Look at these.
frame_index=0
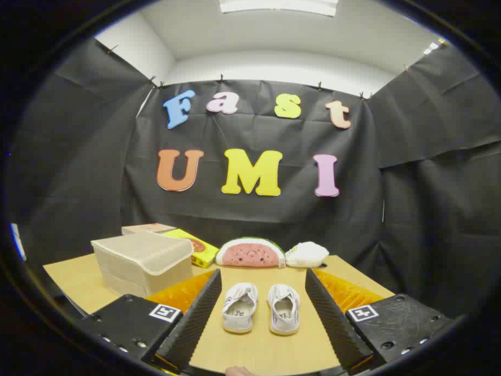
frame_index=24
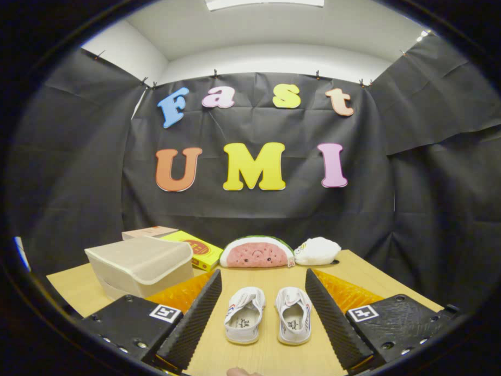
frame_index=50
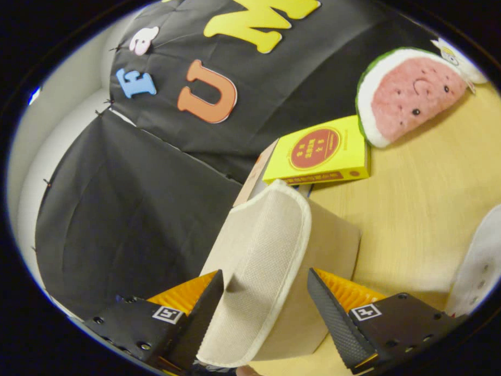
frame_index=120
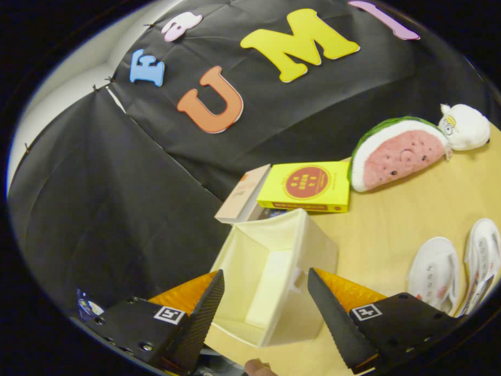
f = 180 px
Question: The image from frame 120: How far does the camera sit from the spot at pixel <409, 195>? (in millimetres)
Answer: around 291 mm

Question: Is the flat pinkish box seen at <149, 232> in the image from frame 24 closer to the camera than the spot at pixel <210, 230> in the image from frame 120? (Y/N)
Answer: Y

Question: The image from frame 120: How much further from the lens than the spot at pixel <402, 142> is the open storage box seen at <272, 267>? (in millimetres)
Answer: around 149 mm

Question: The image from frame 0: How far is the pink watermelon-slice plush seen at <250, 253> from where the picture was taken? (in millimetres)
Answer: around 680 mm

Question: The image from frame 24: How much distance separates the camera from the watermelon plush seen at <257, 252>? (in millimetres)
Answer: around 631 mm

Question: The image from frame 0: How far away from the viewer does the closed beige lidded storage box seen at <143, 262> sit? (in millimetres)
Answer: around 281 mm

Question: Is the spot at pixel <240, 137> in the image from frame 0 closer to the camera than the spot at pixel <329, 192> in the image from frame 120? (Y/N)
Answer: N

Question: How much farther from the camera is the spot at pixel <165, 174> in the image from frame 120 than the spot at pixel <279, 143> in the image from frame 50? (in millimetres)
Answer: 479 mm

